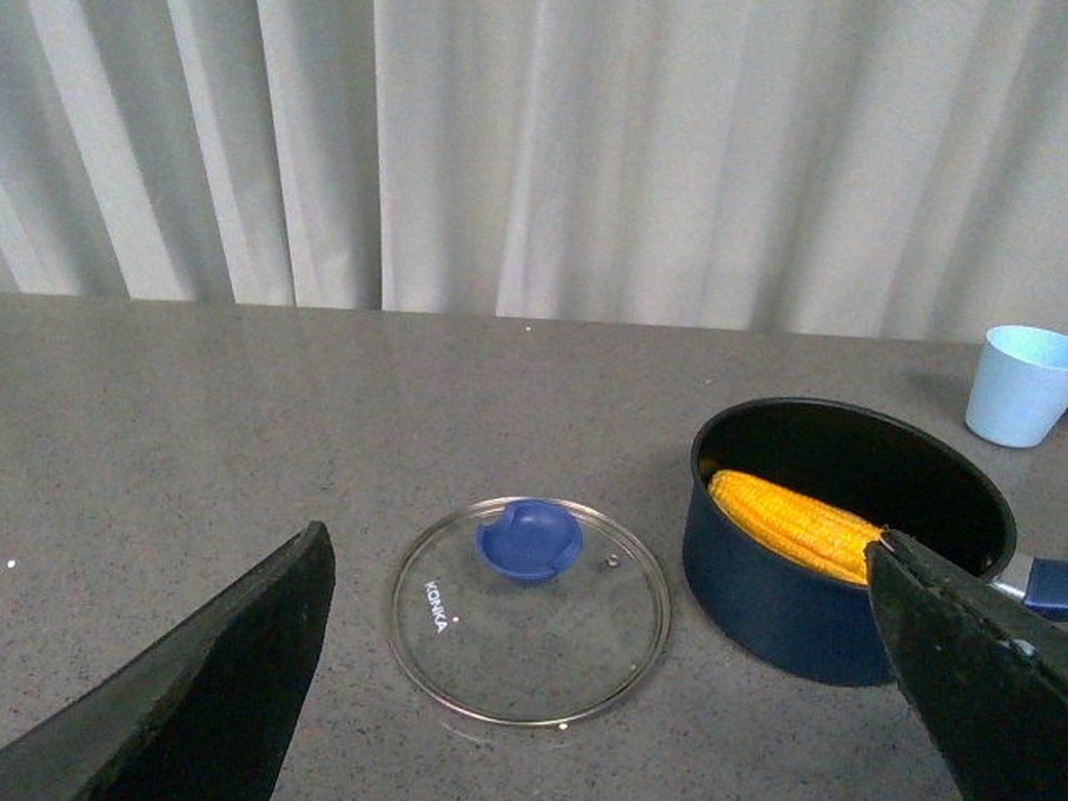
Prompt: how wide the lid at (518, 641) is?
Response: I'd estimate 163 mm.

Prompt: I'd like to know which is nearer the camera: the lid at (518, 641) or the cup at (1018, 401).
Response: It looks like the lid is nearer.

